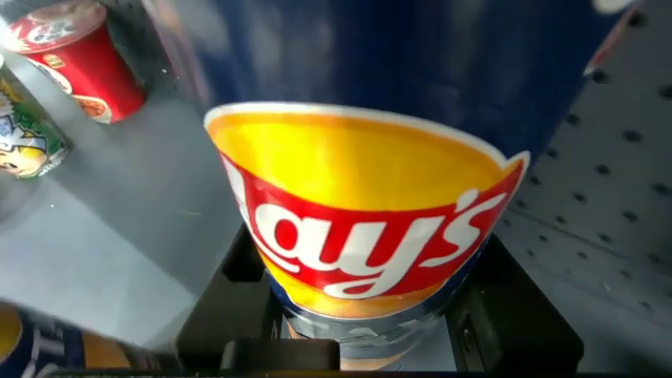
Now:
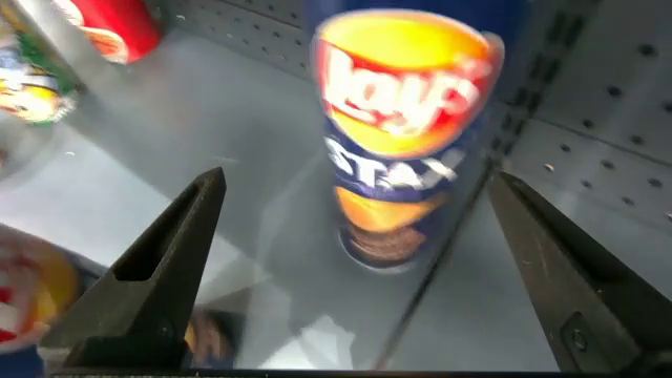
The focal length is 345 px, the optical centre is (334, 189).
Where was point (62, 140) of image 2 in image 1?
[46, 192]
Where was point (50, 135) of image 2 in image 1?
[36, 188]
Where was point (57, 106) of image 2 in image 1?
[43, 163]
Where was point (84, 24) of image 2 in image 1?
[74, 93]
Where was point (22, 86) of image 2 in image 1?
[13, 147]
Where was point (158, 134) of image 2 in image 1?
[133, 189]
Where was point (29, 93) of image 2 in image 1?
[19, 153]
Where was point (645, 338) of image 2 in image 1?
on the gripper
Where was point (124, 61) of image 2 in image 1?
[108, 121]
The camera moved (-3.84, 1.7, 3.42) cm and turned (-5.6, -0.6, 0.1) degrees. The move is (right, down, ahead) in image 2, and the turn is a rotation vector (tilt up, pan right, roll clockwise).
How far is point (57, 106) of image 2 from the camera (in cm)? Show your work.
Match in image 1: (43, 163)
Lens distortion: small
Corrected for the turn = (43, 163) rotated by (5.6, 0.6, -0.1) degrees = (46, 130)
Disparity in y = 130 − 106 = 24 px
Pixels from centre = 130 − 189 = -59 px
Depth = (focal length × move down − pixels from centre × move ahead) ÷ disparity = (345 × 1.7 − (-59) × 3.42) ÷ 24 = (586.5 − (-201.78)) ÷ 24 = 788.28 ÷ 24 = 32.8 cm
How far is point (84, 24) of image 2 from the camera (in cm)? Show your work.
Match in image 1: (74, 93)
Lens distortion: small
Corrected for the turn = (74, 93) rotated by (5.6, 0.6, -0.1) degrees = (71, 57)
Disparity in y = 57 − 24 = 33 px
Pixels from centre = 57 − 189 = -132 px
Depth = (focal length × move down − pixels from centre × move ahead) ÷ disparity = (345 × 1.7 − (-132) × 3.42) ÷ 33 = (586.5 − (-451.44)) ÷ 33 = 1037.94 ÷ 33 = 31.5 cm
